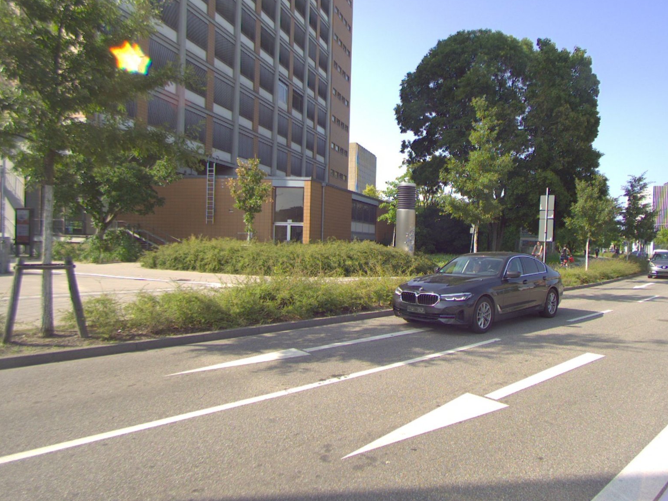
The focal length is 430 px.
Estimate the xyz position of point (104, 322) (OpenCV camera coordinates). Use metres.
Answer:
(-3.63, 1.11, 7.05)

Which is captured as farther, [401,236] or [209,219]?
[209,219]

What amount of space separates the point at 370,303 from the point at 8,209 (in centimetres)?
2845

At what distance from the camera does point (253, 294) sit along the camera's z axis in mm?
8145

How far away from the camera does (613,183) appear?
1287 inches

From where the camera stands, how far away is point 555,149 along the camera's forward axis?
3027 centimetres

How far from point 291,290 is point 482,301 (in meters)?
3.84

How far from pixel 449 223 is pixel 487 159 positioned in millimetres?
32032

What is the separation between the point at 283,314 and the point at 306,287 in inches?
41.9

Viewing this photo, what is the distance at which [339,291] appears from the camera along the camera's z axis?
372 inches

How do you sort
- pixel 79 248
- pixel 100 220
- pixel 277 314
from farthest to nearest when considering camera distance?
pixel 100 220
pixel 79 248
pixel 277 314

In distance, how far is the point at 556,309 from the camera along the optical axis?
975cm

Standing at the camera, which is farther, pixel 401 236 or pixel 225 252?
pixel 401 236

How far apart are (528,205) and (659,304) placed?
65.8 ft

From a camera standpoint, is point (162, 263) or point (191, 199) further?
point (191, 199)

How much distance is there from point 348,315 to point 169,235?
22.3 m

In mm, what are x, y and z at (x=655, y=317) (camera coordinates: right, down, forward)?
(7228, 1456, 9267)

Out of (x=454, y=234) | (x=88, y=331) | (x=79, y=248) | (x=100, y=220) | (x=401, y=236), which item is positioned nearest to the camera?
(x=88, y=331)

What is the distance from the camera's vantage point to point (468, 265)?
1010 cm

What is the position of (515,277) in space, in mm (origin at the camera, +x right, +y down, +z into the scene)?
(3690, 518, 8502)

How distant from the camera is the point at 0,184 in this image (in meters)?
28.4

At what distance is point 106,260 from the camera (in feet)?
72.9

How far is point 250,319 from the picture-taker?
8.22m
